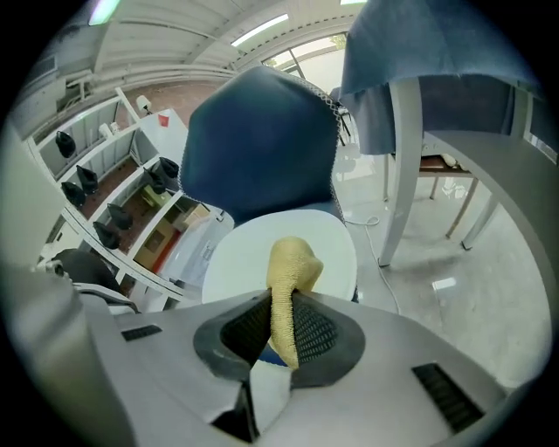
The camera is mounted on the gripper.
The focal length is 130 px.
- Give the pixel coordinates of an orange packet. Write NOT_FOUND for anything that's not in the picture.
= NOT_FOUND
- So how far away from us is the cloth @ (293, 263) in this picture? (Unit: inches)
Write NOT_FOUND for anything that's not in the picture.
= 4.2
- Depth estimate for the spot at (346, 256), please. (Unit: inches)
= 8.9
